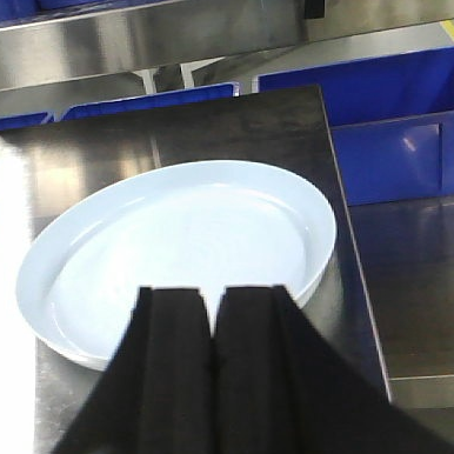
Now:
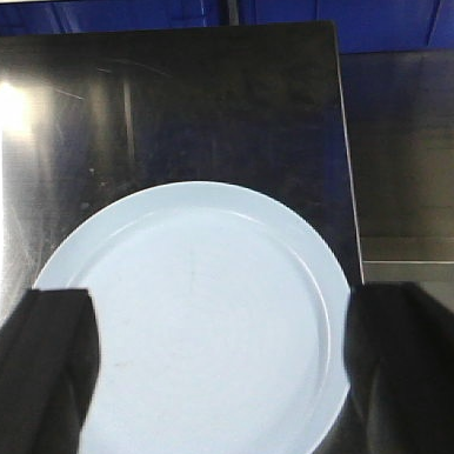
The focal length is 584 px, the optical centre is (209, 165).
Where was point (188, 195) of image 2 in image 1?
[187, 178]
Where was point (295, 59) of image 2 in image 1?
[285, 106]
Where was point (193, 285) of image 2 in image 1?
[190, 236]
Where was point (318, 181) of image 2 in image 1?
[306, 167]
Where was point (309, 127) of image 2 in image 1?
[298, 139]
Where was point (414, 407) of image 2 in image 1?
on the gripper
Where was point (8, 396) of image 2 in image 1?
on the gripper
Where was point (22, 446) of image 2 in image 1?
on the gripper
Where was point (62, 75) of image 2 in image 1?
[88, 138]
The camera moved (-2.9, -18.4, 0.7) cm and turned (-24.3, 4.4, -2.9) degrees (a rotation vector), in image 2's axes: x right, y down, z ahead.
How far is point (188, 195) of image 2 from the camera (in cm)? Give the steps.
In image 1: (187, 178)
Lens distortion: small
With the camera's turn undone = (187, 178) rotated by (24.3, -4.4, 2.9) degrees = (143, -87)
Parallax in y = -87 - 195 = -282 px
Pixels from centre = -87 - 165 = -252 px
Depth = (focal length × move down - pixels from centre × move ahead) / parallax = (584 × (-18.4) - (-252) × 0.7) / (-282) = (-10745.6 - (-176.4)) / (-282) = -10569.2 / (-282) = 37.5 cm
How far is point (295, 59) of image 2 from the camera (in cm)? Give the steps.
In image 1: (285, 106)
Lens distortion: small
With the camera's turn undone = (285, 106) rotated by (24.3, -4.4, 2.9) degrees = (257, -168)
Parallax in y = -168 - 59 = -227 px
Pixels from centre = -168 - 165 = -333 px
Depth = (focal length × move down - pixels from centre × move ahead) / parallax = (584 × (-18.4) - (-333) × 0.7) / (-227) = (-10745.6 - (-233.1)) / (-227) = -10512.5 / (-227) = 46.3 cm
